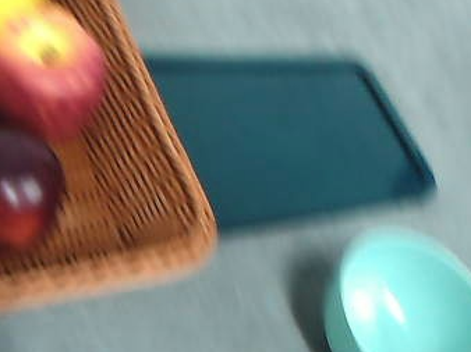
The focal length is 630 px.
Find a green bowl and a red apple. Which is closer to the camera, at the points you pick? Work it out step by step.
Green bowl: at (408, 315), depth ≈ 46.4 cm
Red apple: at (46, 64), depth ≈ 35.7 cm
Depths: 35.7 < 46.4
Closer to the camera: red apple
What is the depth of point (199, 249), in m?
0.349
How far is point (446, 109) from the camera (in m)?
0.630
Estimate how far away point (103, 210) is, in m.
0.399
